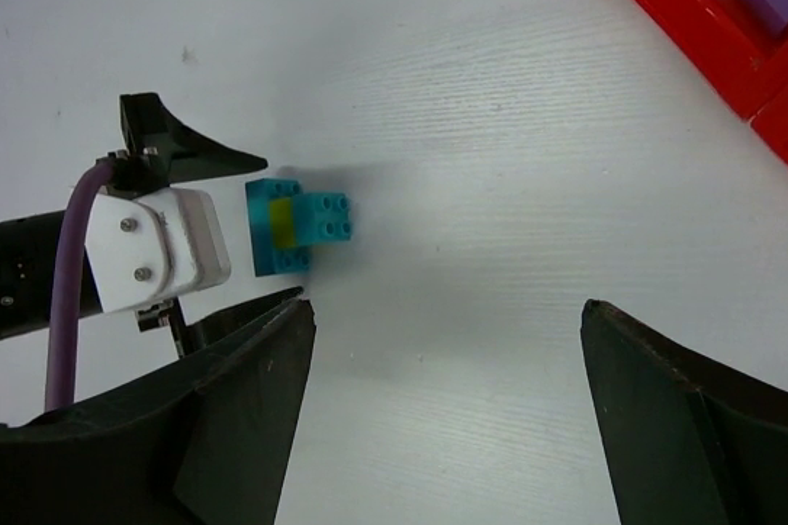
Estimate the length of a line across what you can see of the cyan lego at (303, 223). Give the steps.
True size ~ 6.5 cm
Edges: (251, 228), (349, 219)
Size in the image = sqrt((349 - 251)**2 + (228 - 219)**2) = 98 px
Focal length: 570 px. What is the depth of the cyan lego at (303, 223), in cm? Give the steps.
Depth = focal length * true size / size in the image = 570 * 6.5 / 98 = 37.8 cm
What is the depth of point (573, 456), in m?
0.303
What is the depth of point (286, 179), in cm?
39.7
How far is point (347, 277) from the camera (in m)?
0.375
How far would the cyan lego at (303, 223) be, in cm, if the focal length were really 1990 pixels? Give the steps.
Depth = focal length * true size / size in the image = 1990 * 6.5 / 98 = 132.0 cm
